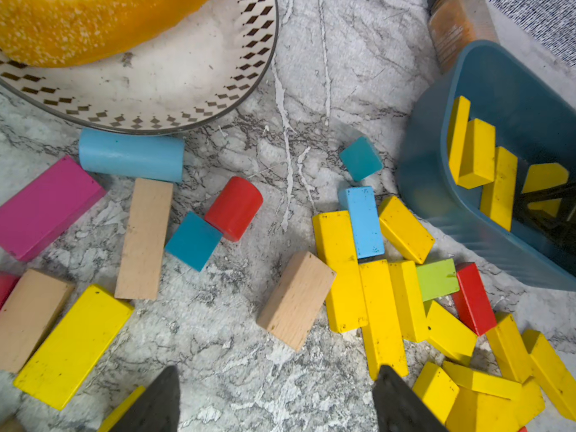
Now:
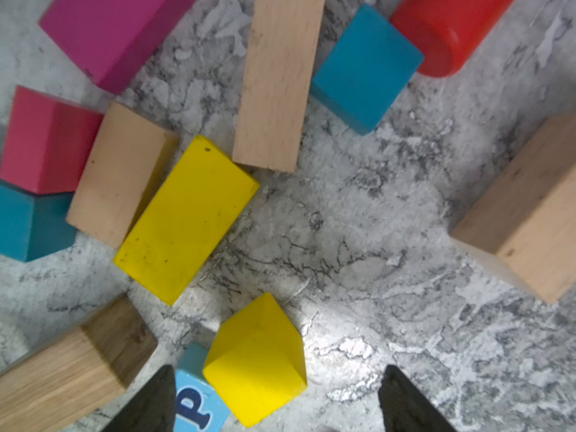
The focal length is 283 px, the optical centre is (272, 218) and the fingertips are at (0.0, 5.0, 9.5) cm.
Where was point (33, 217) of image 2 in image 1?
out of view
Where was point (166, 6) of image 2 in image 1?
[74, 213]
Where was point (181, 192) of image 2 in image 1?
[76, 322]
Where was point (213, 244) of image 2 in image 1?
[98, 356]
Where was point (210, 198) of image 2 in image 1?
[97, 323]
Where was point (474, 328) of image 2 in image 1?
[281, 380]
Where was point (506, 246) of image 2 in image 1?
[270, 324]
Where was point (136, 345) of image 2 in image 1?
out of view
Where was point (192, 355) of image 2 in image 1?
out of view
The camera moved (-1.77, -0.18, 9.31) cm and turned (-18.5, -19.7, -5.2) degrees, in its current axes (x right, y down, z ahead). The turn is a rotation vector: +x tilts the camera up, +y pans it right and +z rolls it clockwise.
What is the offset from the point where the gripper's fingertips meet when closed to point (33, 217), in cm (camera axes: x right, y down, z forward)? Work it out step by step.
Same point in image 1: out of view, so can't triangulate
Estimated depth ≈ 10.1 cm
Right of the camera = (x - centre x) × depth / focal length = (33 - 272) × 10.1 / 283 = -8.5 cm
Down from the camera = (y - centre y) × depth / focal length = (217 - 218) × 10.1 / 283 = 0.0 cm
From the fingertips = (right, down, depth) - fingertips = (-8.5, 0.0, 10.1) - (0.0, 5.0, 9.5) = (-8.5, -5.0, 0.6) cm
If I closed now, would that point be between the fingertips? no
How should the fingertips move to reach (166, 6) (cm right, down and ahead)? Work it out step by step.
Same point in image 1: (74, 213)
Lens distortion: small, but non-square pixels can throw off triangulation
Estimated depth ≈ 10.0 cm
Right of the camera ≈ -3.8 cm
Down from the camera ≈ -7.0 cm
From the fingertips = (right, down, depth) - fingertips = (-3.8, -7.0, 10.0) - (0.0, 5.0, 9.5) = (-3.8, -12.0, 0.5) cm
If I closed now, would that point be between the fingertips? no
